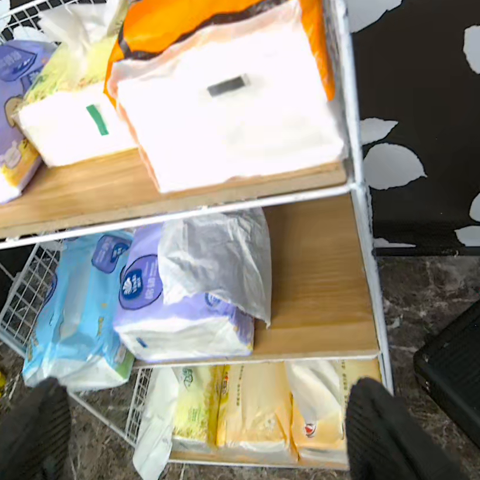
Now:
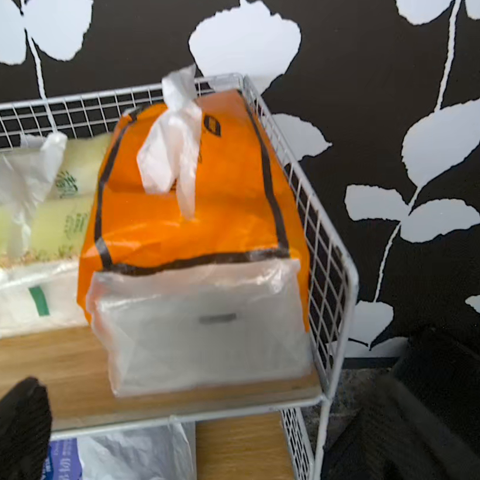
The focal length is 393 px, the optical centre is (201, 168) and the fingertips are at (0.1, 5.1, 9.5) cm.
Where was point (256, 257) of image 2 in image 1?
[255, 11]
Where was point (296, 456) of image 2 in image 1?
[373, 296]
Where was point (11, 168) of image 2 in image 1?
[72, 14]
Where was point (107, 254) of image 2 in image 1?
[127, 47]
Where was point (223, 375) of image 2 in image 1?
[247, 164]
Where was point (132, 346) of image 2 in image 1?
[153, 129]
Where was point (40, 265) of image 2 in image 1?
[92, 86]
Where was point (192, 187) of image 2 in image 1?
out of view
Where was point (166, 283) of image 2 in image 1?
[171, 55]
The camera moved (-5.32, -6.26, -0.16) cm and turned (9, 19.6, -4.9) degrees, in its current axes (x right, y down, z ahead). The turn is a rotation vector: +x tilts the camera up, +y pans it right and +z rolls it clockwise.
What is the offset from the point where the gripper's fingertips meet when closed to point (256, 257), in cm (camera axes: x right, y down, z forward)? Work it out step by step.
Match in image 1: (255, 11)
Lens distortion: small, but non-square pixels can throw off triangulation
Estimated depth ≈ 15.7 cm
Right of the camera ≈ 2.2 cm
Down from the camera ≈ 3.3 cm
From the fingertips = (right, down, depth) - fingertips = (2.2, 3.3, 15.7) - (0.1, 5.1, 9.5) = (2.1, -1.8, 6.2) cm
Would the fingertips close on that exact spot? no
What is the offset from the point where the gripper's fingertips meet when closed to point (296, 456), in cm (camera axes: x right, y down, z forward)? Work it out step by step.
Match in image 1: (373, 296)
Lens distortion: small, but non-square pixels can throw off triangulation
Estimated depth ≈ 29.3 cm
Right of the camera ≈ 7.1 cm
Down from the camera ≈ 20.0 cm
From the fingertips = (right, down, depth) - fingertips = (7.1, 20.0, 29.3) - (0.1, 5.1, 9.5) = (7.0, 14.9, 19.8) cm
Would the fingertips close on that exact spot? no
